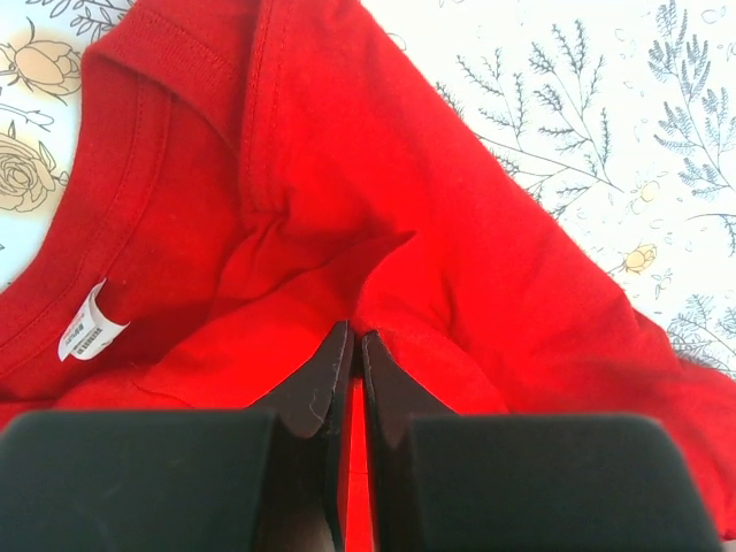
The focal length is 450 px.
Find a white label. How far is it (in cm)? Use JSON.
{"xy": [90, 332], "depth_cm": 15.9}
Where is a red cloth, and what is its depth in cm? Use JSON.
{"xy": [274, 184], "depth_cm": 16.2}
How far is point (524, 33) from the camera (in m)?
0.171
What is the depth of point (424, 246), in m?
0.193
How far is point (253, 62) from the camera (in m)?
0.141
